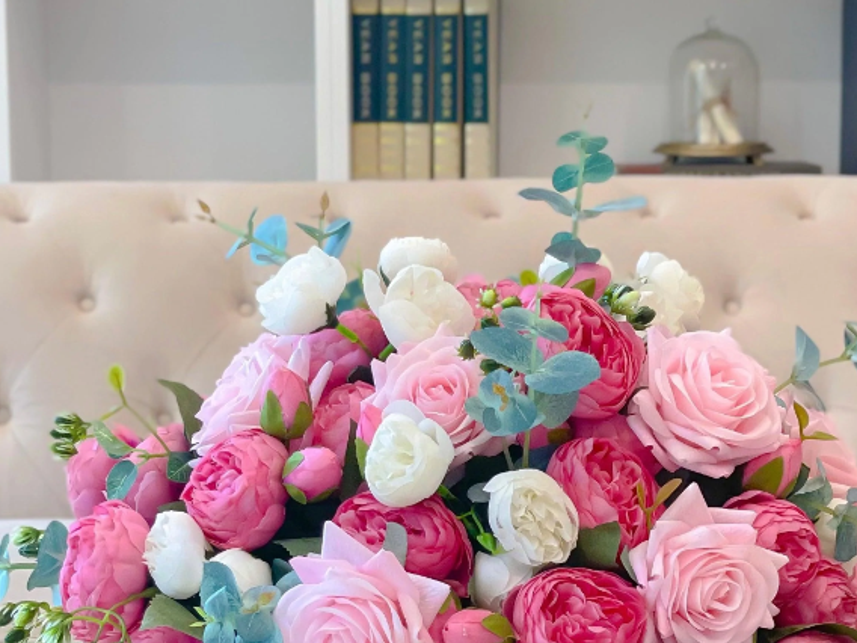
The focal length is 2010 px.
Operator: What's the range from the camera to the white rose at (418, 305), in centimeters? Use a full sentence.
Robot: Seen from the camera, the white rose at (418, 305) lies at a depth of 97.0 centimeters.
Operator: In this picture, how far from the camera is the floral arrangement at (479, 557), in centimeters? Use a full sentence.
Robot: Relative to the camera, the floral arrangement at (479, 557) sits at a depth of 91.6 centimeters.
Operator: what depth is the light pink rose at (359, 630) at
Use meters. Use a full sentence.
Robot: The camera is separated from the light pink rose at (359, 630) by 0.860 meters.
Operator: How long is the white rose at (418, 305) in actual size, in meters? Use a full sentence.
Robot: Tip to tip, the white rose at (418, 305) measures about 0.054 meters.
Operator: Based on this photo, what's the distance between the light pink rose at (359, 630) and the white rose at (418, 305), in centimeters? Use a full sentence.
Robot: A straight line from the light pink rose at (359, 630) to the white rose at (418, 305) would be 18.8 centimeters long.
